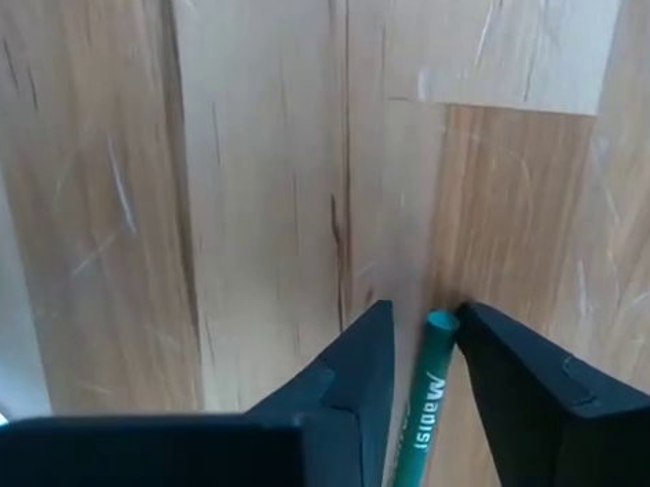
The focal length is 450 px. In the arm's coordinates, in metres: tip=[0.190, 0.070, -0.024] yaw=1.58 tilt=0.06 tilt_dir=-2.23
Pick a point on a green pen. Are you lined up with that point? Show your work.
Green pen: at (427, 391)
Going straight down, the gripper lands at: (432, 316)
Offset right in the picture ≈ -0.001 m
Offset up in the picture ≈ -0.016 m
Picture right, in the arm's axes = (cos(yaw), sin(yaw)) = (cos(1.58), sin(1.58)) = (-0.009, 1.000)
Picture up, in the arm's axes = (-sin(yaw), cos(yaw)) = (-1.000, -0.009)
Move = offset right × picture right + offset up × picture up = -0.001 × (-0.009, 1.000) + (-0.016) × (-1.000, -0.009) = (0.016, -0.001) m
Target = tip + move = (0.190, 0.070) + (0.016, -0.001) = (0.206, 0.069) m
Length of the move = √(0.016² + (-0.001)²) = 0.016 m
Lined up (within 0.02 m)? 0.016 < 0.02, so yes
